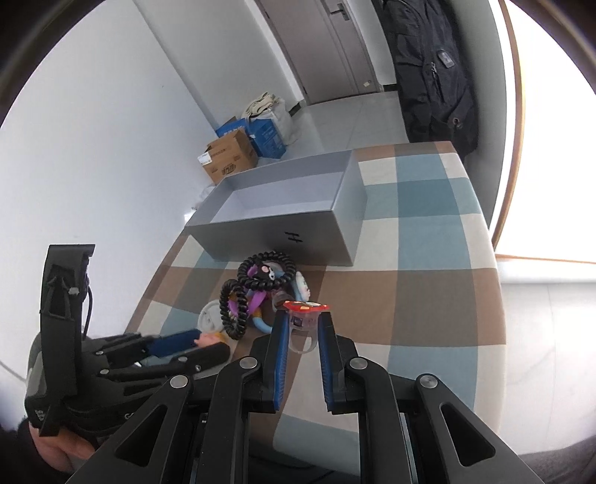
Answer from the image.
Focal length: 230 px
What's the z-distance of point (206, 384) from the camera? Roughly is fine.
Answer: 0.07 m
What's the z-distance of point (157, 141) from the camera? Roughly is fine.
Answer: 0.90 m
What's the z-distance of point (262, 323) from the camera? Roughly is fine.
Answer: 0.18 m
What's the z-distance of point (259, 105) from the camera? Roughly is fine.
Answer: 1.24 m
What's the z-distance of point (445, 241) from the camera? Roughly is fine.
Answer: 0.17 m
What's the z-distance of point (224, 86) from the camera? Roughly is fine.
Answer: 1.24 m
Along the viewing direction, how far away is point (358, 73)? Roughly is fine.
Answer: 1.72 m
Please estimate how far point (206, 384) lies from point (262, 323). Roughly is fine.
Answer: 0.12 m
